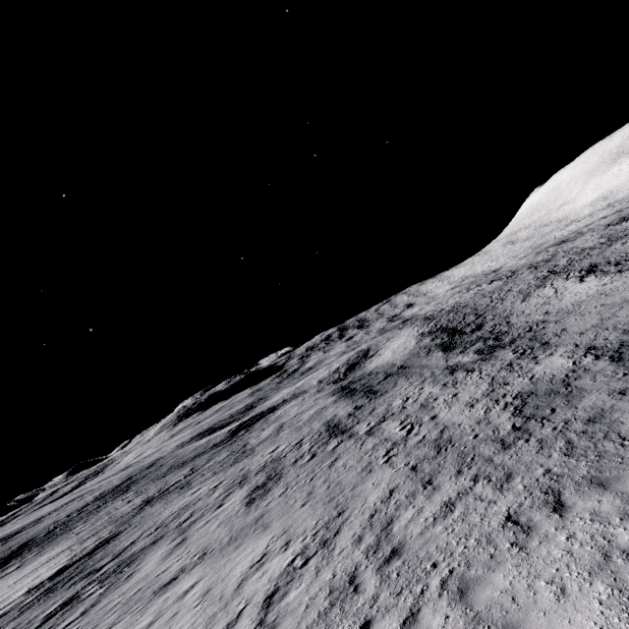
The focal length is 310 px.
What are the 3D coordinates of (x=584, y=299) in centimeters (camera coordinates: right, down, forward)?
(2608, -147, 3041)

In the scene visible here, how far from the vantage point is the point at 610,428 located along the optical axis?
9.33 meters

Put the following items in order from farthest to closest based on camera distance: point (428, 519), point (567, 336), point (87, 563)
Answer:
point (87, 563), point (567, 336), point (428, 519)

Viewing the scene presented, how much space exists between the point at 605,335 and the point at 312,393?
41.6 m

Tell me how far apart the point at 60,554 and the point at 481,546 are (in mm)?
38958

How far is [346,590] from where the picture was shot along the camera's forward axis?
25.9 feet

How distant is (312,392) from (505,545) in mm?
49865

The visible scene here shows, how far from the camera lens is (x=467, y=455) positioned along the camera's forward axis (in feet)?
39.5

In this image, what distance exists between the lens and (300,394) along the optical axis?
60062 mm

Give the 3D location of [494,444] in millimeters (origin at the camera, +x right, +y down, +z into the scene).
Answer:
(6805, 4914, 11867)

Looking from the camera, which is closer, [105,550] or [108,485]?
[105,550]

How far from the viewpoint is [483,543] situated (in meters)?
7.18

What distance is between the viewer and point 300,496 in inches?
645

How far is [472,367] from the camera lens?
25.2 m

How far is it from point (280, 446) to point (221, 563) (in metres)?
16.3

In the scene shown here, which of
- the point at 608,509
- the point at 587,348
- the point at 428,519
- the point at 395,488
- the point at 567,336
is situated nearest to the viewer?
the point at 608,509

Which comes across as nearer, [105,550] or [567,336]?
[567,336]

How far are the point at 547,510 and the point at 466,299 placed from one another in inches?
2565

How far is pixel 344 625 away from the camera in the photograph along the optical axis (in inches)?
267

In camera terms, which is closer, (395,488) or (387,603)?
(387,603)

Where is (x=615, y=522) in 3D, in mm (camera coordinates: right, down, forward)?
(5743, 3963, 5996)

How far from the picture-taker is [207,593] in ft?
37.4

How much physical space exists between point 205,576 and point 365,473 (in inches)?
311
